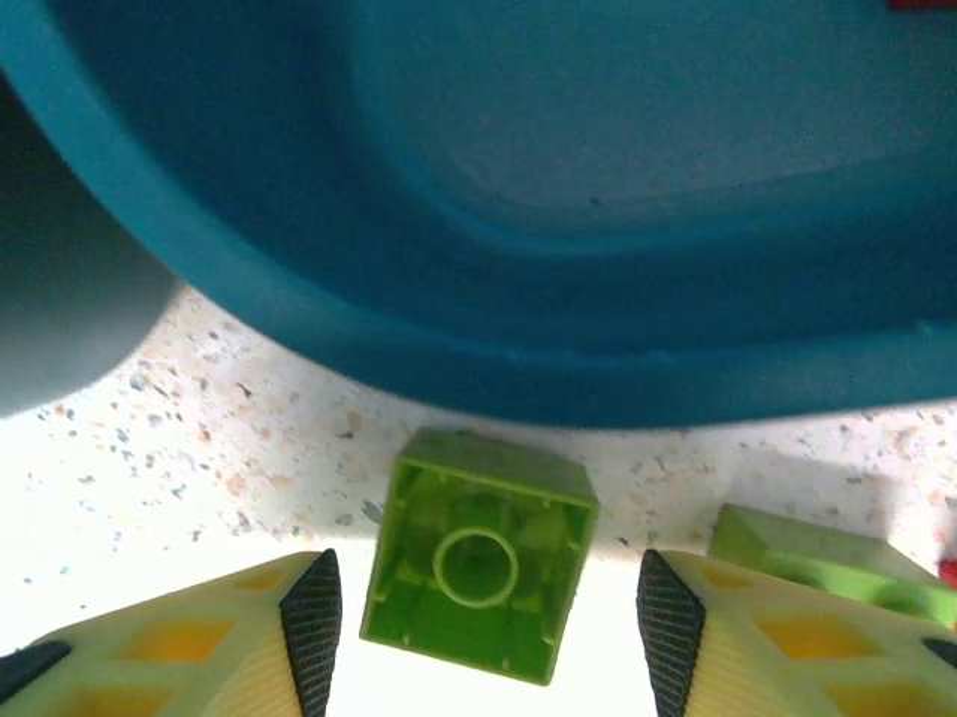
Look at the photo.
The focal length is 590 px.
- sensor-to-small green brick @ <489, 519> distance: 0.093m
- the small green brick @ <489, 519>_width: 0.031m
